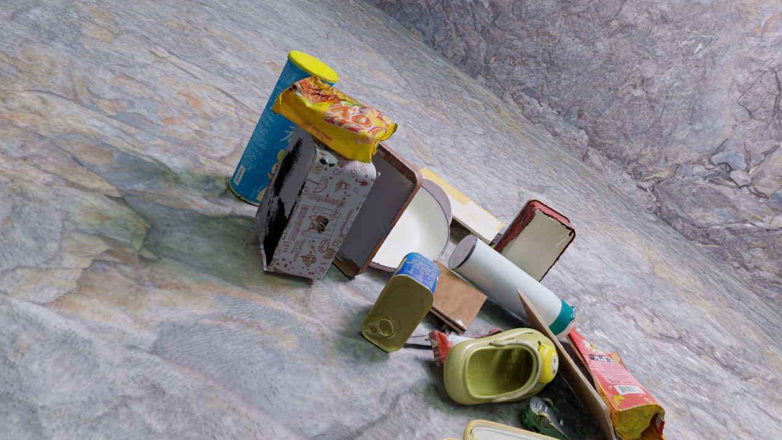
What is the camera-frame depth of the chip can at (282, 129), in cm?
77.1
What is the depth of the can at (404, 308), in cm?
69.2
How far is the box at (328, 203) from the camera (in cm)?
72.8
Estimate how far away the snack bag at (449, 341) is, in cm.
71.8
